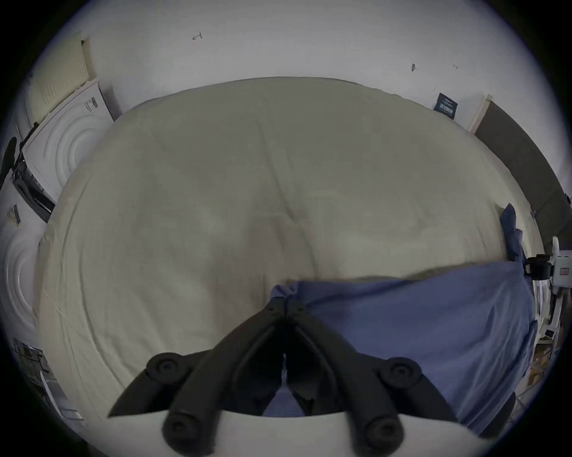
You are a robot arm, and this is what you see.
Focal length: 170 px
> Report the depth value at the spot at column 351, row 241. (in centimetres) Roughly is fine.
Approximately 16 centimetres.
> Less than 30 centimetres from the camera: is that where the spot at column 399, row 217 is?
yes
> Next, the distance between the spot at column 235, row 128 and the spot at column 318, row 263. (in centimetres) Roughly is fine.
Roughly 24 centimetres in a straight line.
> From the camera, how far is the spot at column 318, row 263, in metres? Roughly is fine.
Roughly 0.16 metres from the viewpoint.
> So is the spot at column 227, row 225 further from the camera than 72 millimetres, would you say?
yes
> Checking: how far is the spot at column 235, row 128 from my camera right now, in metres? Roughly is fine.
Somewhere near 0.23 metres.
